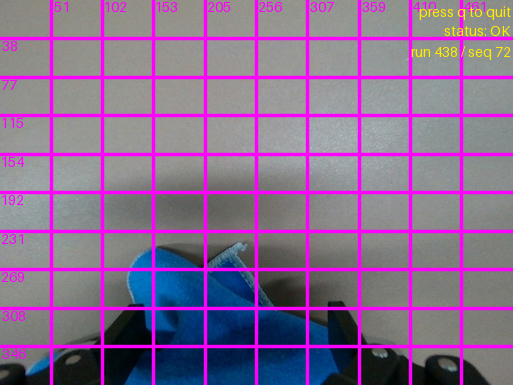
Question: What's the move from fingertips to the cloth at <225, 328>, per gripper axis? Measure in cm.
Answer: Should be 0.6 centimeters left, 0.7 centimeters down and 0.8 centimeters back.

